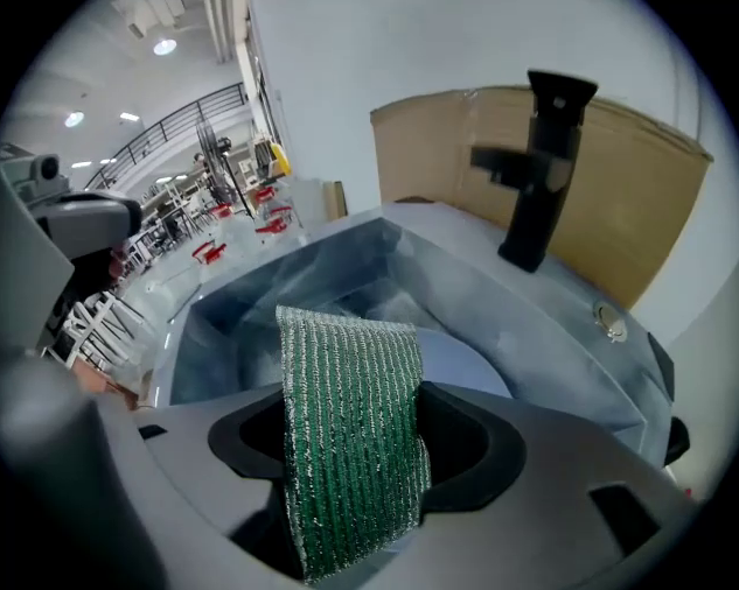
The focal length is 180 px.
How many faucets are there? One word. One
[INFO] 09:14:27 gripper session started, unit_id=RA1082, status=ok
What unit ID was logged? The logged unit ID is RA1082.
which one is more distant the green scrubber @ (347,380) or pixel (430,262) The more distant is pixel (430,262).
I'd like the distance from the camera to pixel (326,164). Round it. Pixel (326,164) sits about 73 cm away.
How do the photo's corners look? Dark, from the fisheye lens
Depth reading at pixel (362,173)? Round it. 53 cm.
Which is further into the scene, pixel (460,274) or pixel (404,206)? Pixel (404,206) is the more distant one.
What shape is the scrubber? Roughly rectangular
